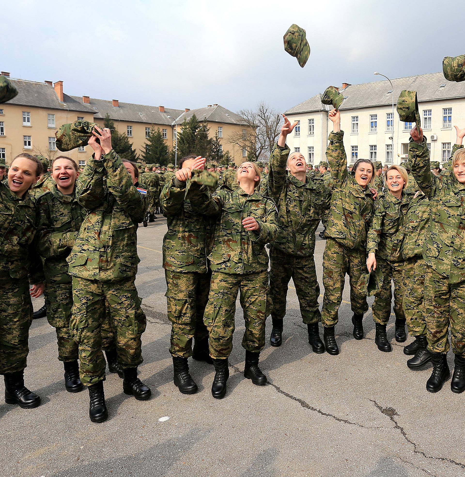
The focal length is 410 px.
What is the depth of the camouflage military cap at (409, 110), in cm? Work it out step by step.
Opposite edges: (413, 91), (418, 131)
Actual size ~ 34.8 cm
Size in the image = sqrt((418 - 413)**2 + (131 - 91)**2) = 40 px
Depth = focal length * actual size / size in the image = 410 * 34.8 / 40 = 356.7 cm
